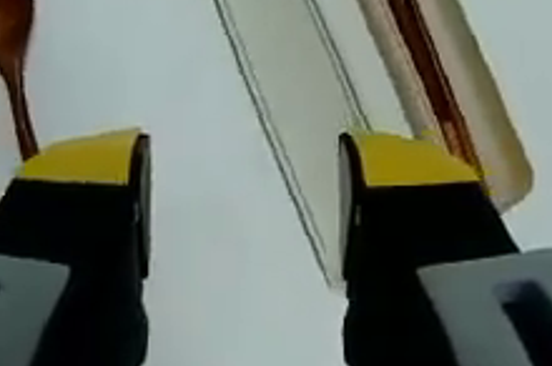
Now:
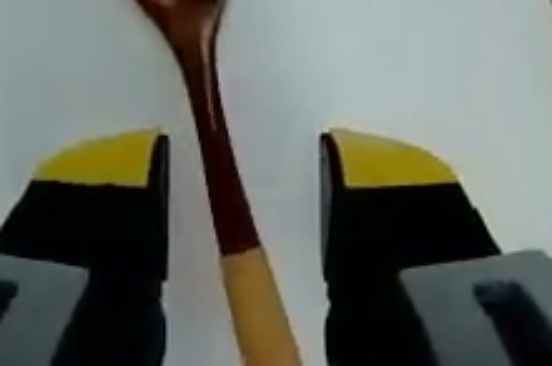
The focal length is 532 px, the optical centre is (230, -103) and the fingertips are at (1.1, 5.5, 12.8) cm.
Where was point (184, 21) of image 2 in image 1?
[5, 57]
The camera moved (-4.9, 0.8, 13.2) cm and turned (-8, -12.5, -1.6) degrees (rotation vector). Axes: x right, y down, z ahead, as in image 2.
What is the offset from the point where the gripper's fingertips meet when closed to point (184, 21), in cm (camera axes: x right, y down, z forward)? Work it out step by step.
Same point in image 1: (5, 57)
Lens distortion: too large to triangulate
Estimated depth ≈ 14.8 cm
Right of the camera = (x - centre x) · depth / focal length = (184 - 230) · 14.8 / 532 = -1.3 cm
Down from the camera = (y - centre y) · depth / focal length = (21 - (-103)) · 14.8 / 532 = 3.4 cm
Offset = (right, down, depth) - fingertips = (-1.3, 3.4, 14.8) - (1.1, 5.5, 12.8) = (-2.4, -2.1, 2.0) cm
Between the fingers? no
